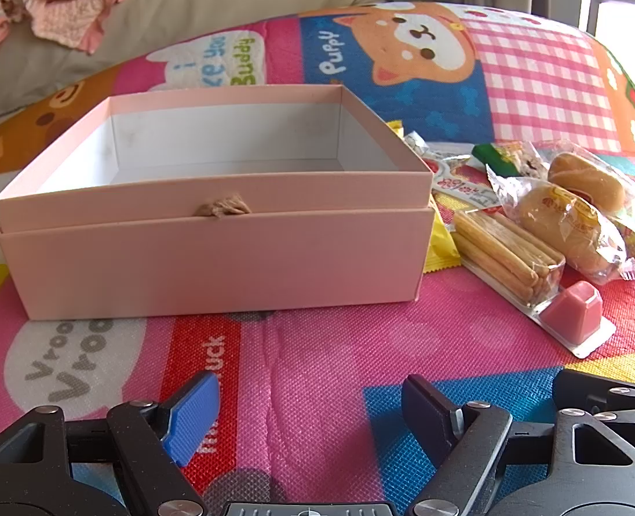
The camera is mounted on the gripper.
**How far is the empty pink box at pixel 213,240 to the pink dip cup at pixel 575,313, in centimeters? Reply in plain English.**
In the real scene, the empty pink box at pixel 213,240 and the pink dip cup at pixel 575,313 are separated by 17.4 cm, point to point.

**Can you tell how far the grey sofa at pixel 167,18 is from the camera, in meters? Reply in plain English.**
The depth of the grey sofa at pixel 167,18 is 0.914 m.

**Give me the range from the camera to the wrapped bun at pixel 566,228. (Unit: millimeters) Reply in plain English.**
The wrapped bun at pixel 566,228 is at a depth of 223 mm.

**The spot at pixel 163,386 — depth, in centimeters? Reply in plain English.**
The camera sees the spot at pixel 163,386 at a depth of 16.0 cm.

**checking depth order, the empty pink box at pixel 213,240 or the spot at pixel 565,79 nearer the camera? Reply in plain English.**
Between the empty pink box at pixel 213,240 and the spot at pixel 565,79, the one more in the foreground is the empty pink box at pixel 213,240.

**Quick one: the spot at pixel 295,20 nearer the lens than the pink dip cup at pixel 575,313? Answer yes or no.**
no

